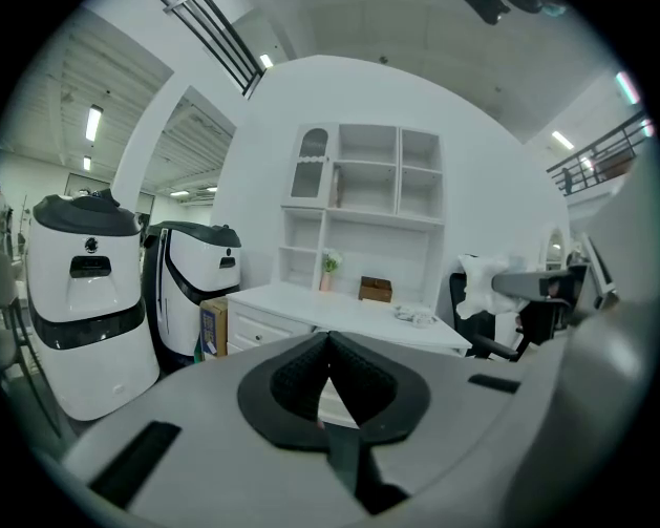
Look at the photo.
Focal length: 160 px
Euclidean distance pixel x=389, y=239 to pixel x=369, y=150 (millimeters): 706
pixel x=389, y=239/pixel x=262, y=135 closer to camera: pixel x=389, y=239
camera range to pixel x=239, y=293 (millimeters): 671
